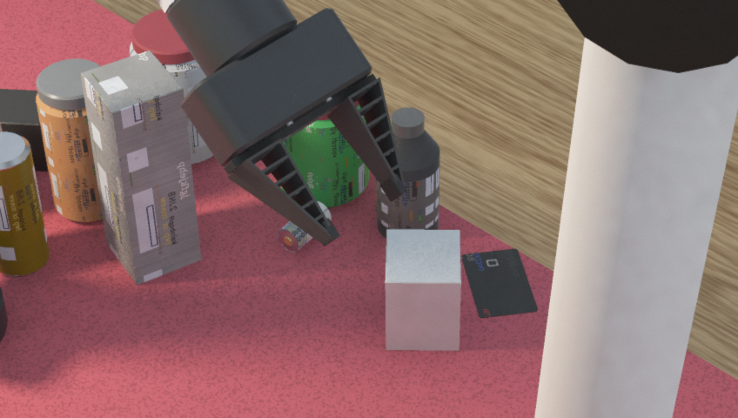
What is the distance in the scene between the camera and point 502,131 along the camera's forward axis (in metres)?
2.692

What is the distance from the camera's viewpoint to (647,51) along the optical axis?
2.431 ft

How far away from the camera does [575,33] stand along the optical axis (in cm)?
290.1

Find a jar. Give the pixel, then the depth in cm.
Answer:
(68,139), 152.1 cm

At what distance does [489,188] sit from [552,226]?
12.9 centimetres

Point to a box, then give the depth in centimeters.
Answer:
(143, 165), 144.7 centimeters

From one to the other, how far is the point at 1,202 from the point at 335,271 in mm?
308

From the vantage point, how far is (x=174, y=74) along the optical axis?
157.9 centimetres

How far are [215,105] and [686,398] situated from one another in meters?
0.546

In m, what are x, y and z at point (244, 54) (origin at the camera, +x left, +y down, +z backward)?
(0.082, -0.101, -1.088)

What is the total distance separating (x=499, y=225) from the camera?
2512 mm

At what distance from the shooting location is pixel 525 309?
149.2 cm

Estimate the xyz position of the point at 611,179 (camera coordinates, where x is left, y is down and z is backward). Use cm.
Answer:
(-11.9, -1.4, -81.7)

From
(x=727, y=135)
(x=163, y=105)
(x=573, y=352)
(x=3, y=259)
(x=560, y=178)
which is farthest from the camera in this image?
(x=560, y=178)

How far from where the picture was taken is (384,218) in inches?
61.21

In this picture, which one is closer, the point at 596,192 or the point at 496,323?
the point at 596,192

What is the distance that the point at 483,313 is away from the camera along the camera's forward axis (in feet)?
4.885

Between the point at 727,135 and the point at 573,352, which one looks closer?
the point at 727,135

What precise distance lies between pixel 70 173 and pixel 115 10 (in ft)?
4.840
